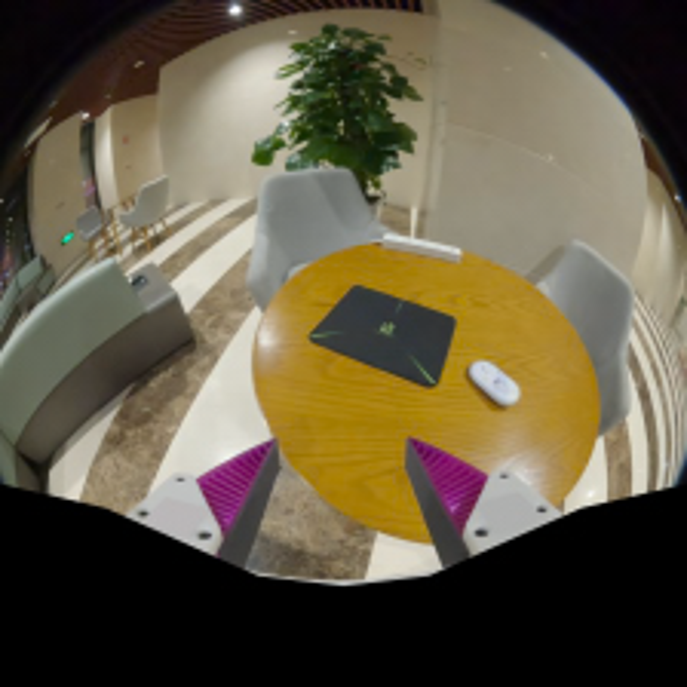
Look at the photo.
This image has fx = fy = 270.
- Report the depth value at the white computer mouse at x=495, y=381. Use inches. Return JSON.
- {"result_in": 16.0}
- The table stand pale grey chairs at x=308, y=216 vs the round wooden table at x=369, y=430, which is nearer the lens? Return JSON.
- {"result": "round wooden table"}
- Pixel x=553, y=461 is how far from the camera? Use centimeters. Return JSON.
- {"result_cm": 30.6}
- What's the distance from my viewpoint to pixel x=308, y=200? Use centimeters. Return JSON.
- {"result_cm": 116.6}
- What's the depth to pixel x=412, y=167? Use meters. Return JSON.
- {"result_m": 3.201}
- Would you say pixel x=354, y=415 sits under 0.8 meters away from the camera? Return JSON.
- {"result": true}
